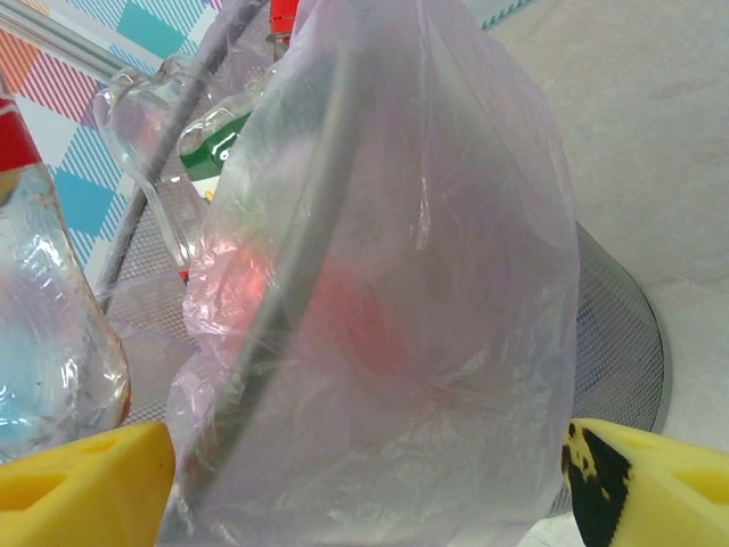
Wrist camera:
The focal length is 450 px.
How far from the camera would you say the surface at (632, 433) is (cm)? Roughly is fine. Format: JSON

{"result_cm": 8}

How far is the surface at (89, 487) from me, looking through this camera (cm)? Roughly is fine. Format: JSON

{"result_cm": 7}

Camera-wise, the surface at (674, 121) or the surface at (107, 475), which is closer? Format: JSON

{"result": "surface at (107, 475)"}

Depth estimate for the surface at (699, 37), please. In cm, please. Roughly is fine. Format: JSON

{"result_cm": 33}

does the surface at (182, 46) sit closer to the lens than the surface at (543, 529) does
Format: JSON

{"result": false}

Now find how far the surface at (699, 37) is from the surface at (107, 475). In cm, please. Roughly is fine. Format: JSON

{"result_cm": 44}

